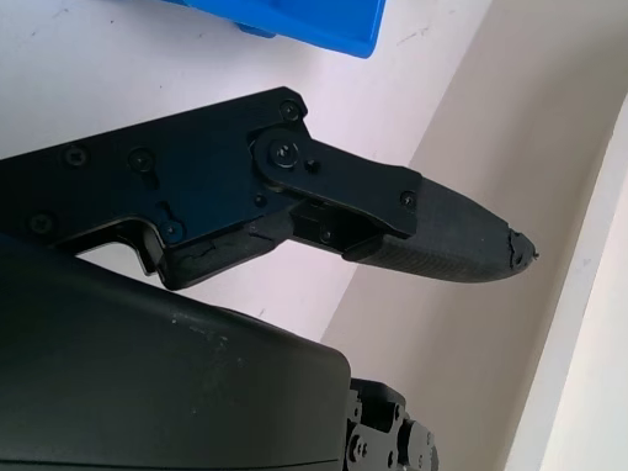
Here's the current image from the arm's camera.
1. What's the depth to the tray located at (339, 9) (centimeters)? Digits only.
27.0
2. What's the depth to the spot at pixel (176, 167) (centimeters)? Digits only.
8.0
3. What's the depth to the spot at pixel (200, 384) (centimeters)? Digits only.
6.5
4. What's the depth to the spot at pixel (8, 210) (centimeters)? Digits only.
6.7
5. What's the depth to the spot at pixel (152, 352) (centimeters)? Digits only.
6.1
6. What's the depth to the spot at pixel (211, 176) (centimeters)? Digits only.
8.3
